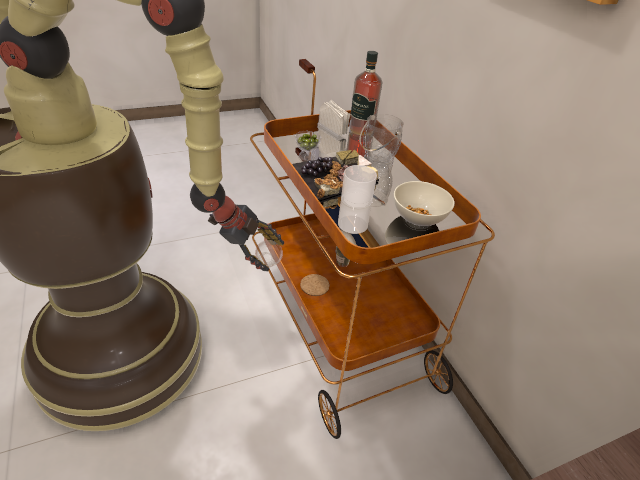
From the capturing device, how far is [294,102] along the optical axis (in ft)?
8.381

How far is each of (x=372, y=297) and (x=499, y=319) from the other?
413mm

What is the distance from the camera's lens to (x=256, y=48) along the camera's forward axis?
116.35 inches

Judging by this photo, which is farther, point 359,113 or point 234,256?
point 234,256

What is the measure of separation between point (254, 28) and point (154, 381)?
7.565 feet

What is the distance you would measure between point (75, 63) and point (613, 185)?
9.079 ft

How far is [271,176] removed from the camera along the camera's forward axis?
2.551 meters

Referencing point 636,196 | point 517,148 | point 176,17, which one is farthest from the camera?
point 517,148

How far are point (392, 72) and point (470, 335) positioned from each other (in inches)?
36.04

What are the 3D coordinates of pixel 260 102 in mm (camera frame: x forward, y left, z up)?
(3161, 411, 949)

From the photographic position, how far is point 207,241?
2.097 meters

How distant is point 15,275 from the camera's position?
1112 millimetres

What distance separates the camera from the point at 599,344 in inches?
39.89

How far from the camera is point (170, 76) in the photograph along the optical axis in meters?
2.861

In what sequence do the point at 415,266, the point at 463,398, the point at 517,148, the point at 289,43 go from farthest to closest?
the point at 289,43
the point at 415,266
the point at 463,398
the point at 517,148

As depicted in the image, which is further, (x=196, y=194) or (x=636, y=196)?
(x=196, y=194)

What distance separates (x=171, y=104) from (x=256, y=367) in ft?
6.702

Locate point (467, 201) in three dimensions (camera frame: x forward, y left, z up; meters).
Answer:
(1.208, -0.389, 0.102)

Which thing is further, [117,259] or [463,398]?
[463,398]

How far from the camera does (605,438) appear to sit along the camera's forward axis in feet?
3.435

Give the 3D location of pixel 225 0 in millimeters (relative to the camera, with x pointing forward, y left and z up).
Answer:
(2711, 559, 1418)

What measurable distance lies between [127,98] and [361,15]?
5.825 feet

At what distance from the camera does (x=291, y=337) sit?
1.718 m
